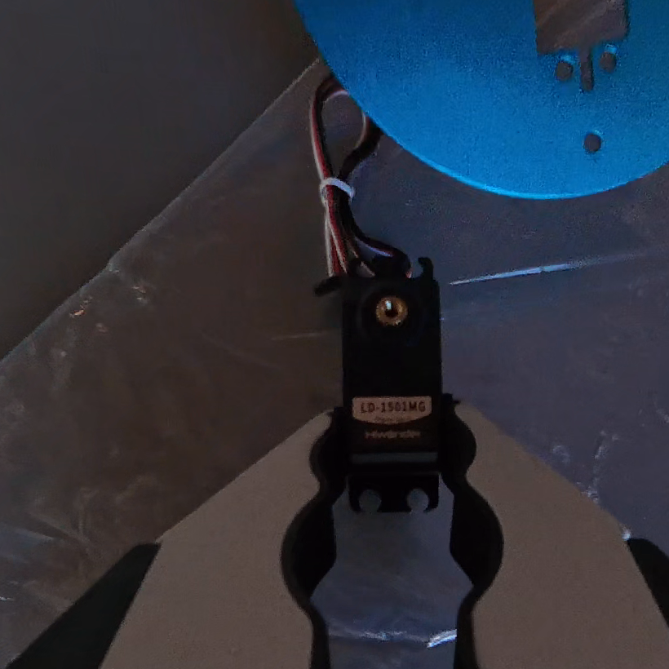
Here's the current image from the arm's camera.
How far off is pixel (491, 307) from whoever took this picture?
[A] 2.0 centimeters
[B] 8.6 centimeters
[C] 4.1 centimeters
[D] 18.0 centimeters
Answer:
[D] 18.0 centimeters
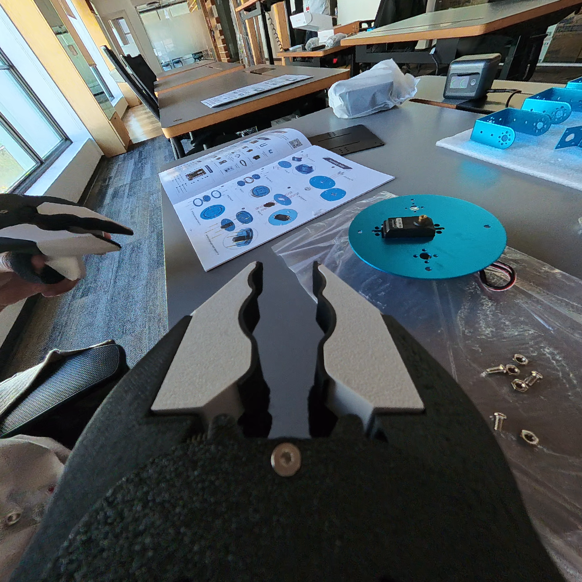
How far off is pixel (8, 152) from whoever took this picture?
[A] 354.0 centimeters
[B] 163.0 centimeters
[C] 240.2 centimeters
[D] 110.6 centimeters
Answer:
[C] 240.2 centimeters
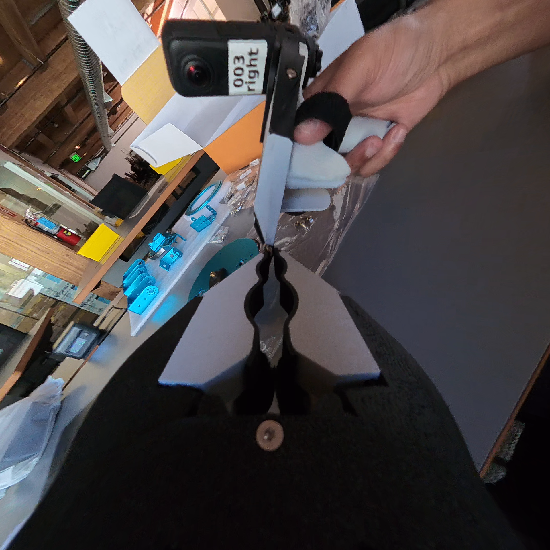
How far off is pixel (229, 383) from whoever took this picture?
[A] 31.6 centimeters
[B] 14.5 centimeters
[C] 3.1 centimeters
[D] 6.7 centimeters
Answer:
[D] 6.7 centimeters
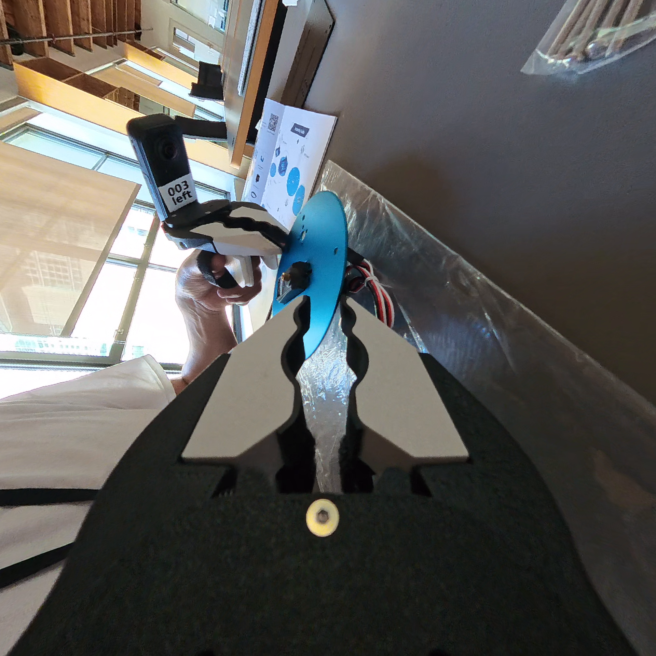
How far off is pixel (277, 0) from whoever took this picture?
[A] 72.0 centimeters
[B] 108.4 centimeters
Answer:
[A] 72.0 centimeters
